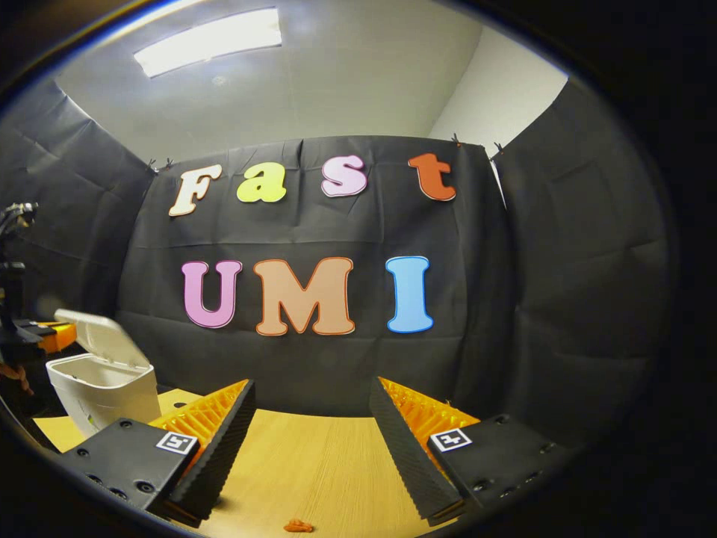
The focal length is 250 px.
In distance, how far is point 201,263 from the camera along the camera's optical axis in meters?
0.837

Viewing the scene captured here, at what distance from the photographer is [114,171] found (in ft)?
2.473

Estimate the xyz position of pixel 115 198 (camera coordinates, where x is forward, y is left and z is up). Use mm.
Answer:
(799, 1282, 516)

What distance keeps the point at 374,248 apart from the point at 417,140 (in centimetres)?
71.4

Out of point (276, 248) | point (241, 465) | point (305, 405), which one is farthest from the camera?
point (276, 248)

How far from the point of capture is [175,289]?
2.642 ft

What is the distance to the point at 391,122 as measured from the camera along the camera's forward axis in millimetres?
2096

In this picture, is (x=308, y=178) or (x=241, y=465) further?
(x=308, y=178)

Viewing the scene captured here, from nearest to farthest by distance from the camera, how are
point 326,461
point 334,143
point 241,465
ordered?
point 241,465
point 326,461
point 334,143

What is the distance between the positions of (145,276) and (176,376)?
1.872 feet

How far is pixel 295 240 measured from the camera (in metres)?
0.874

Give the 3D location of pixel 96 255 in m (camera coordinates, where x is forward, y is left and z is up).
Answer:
(0.690, 1.268, 0.130)

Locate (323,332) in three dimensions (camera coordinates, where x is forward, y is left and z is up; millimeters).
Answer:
(780, 109, -236)

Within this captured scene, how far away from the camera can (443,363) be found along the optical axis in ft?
2.483

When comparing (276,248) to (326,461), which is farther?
(276,248)

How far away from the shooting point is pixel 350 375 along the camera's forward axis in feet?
2.455

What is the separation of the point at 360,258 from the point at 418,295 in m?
0.245

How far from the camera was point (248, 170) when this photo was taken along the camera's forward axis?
0.997m

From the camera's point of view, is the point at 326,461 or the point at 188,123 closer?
the point at 326,461

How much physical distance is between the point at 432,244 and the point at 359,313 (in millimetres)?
383

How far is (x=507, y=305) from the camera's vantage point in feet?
2.689

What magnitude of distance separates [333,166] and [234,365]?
99.4 centimetres

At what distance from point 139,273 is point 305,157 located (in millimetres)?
1030
